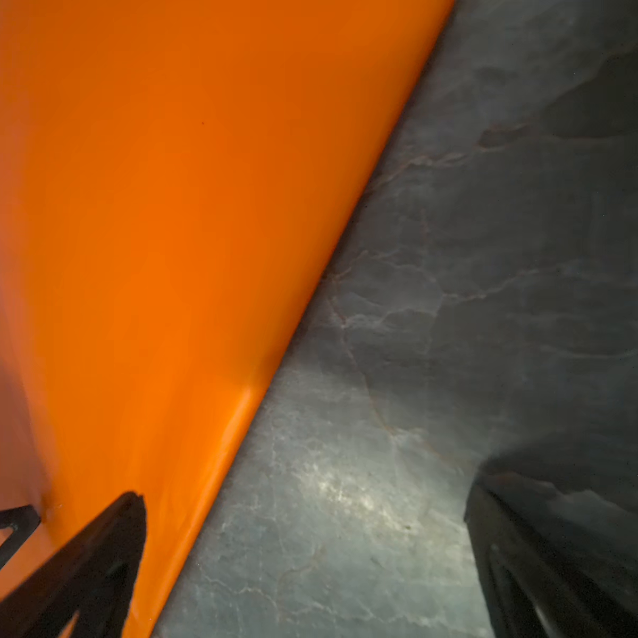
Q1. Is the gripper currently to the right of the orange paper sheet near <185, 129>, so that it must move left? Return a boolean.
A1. true

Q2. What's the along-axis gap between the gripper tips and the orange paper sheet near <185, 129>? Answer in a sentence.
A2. In the pointing direction, the distance still to close between the jaws and the orange paper sheet near <185, 129> is 8.8 centimetres.

